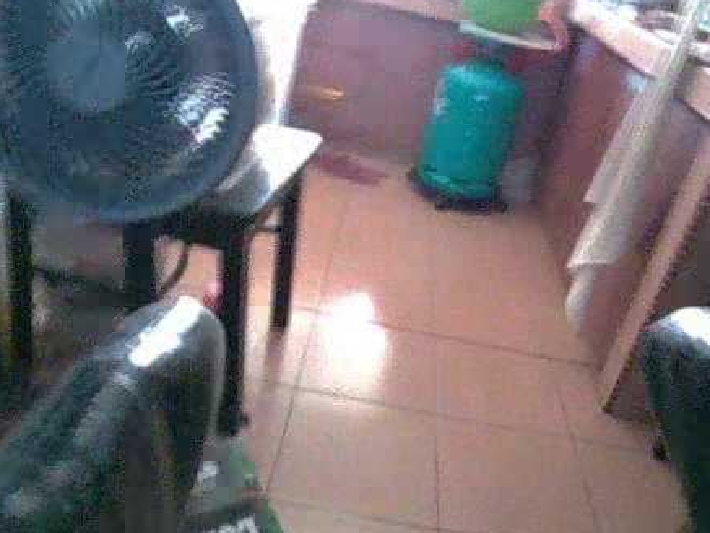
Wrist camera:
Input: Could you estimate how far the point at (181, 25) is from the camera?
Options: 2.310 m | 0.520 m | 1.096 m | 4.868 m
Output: 0.520 m
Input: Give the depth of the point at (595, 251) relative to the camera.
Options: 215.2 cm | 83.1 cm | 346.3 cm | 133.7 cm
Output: 133.7 cm
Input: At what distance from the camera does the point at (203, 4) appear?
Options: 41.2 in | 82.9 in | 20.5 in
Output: 20.5 in
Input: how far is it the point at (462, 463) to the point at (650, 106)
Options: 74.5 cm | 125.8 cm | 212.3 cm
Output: 74.5 cm
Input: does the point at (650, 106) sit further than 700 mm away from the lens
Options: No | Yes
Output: Yes
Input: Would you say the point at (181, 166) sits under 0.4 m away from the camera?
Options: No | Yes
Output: No
